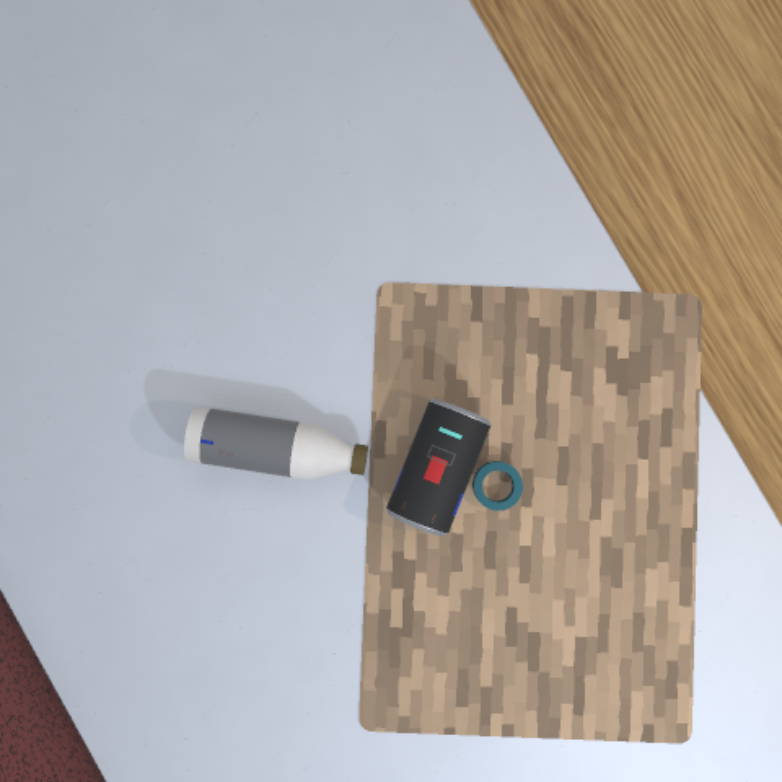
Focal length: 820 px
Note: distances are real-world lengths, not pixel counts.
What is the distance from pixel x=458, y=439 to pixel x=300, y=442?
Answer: 15.2cm
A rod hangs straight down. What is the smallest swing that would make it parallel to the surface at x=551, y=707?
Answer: 90 degrees
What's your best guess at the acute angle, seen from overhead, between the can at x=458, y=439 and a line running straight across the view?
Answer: 68 degrees
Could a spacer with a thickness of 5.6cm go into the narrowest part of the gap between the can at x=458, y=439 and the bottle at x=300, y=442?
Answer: no
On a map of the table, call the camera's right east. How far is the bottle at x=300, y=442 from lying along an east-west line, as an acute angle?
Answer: 9 degrees
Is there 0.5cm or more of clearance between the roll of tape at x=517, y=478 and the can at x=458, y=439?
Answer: yes
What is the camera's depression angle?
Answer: 87 degrees
